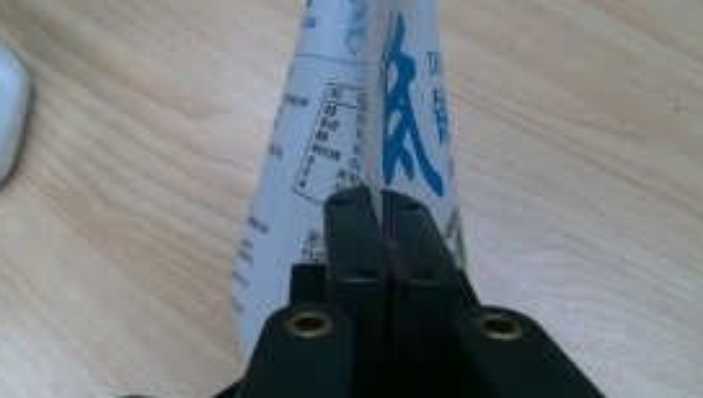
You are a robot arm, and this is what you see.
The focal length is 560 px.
The pouch at (365, 63) appears at a camera distance of one hundred twenty-three millimetres.
In this image, the depth of pixel (40, 164) is roughly two hundred forty-five millimetres.
In this photo, of pixel (598, 71) and pixel (83, 337), the one closer to the camera is pixel (83, 337).
